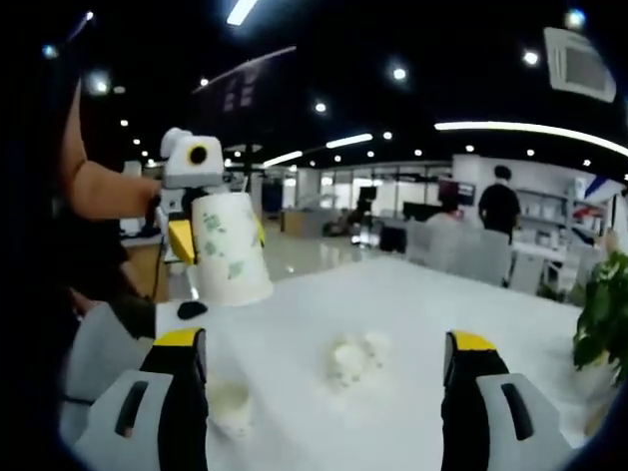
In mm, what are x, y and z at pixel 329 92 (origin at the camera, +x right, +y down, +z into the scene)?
(220, -2195, 2696)

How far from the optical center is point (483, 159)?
11.156 feet

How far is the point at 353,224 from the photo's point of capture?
5767 mm

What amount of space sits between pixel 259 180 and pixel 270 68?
5655 mm

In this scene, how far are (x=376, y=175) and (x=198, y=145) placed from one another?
235.83 inches

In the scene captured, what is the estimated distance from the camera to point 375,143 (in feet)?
17.691

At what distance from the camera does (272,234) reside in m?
6.188

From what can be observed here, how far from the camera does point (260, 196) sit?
19.628ft

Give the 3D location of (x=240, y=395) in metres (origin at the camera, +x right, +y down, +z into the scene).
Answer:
(-0.094, 0.196, 0.193)

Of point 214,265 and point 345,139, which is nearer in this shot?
point 214,265

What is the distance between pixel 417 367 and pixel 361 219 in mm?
5442

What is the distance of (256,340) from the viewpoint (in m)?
0.443

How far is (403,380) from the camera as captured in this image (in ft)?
1.023

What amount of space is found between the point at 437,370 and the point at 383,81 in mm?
3086

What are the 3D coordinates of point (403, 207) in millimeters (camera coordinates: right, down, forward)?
(2317, -747, 5102)

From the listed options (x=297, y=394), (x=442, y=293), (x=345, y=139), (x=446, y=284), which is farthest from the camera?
(x=345, y=139)

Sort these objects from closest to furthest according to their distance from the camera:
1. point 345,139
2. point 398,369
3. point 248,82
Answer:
point 398,369 < point 248,82 < point 345,139

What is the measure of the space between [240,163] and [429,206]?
5476mm

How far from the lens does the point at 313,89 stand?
103.79 inches

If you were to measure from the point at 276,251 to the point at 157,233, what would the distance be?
114.79 inches

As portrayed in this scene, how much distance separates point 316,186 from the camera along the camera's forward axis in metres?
5.872

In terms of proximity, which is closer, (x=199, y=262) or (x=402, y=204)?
(x=199, y=262)

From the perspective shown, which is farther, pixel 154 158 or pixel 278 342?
pixel 154 158
